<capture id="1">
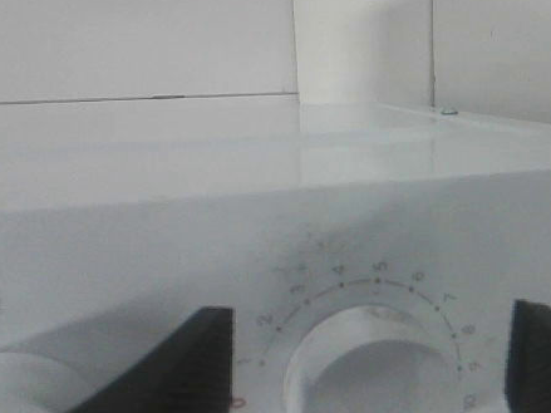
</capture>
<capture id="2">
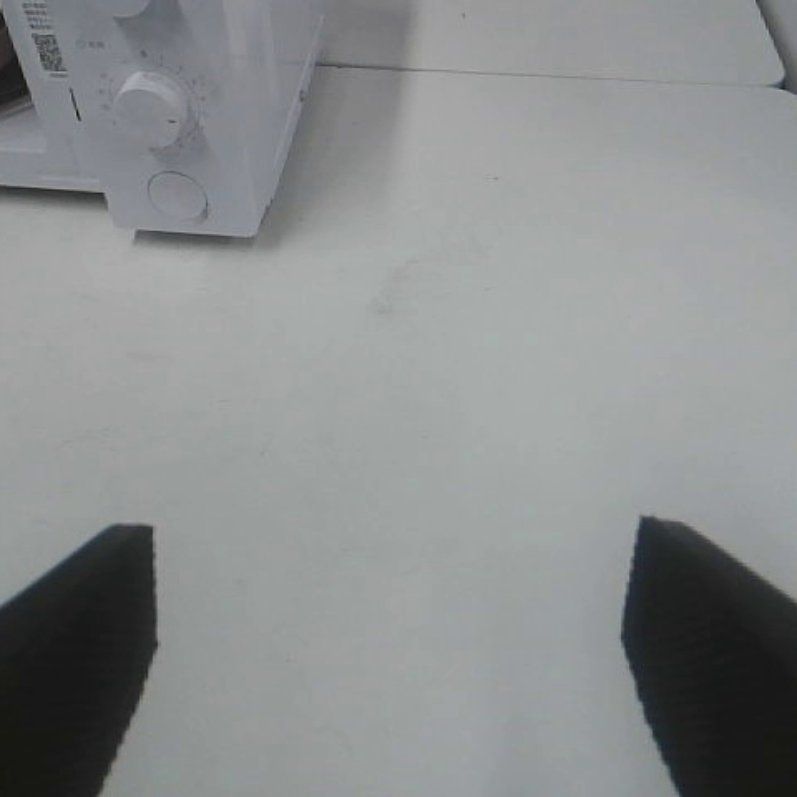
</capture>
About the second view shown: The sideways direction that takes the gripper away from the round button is right.
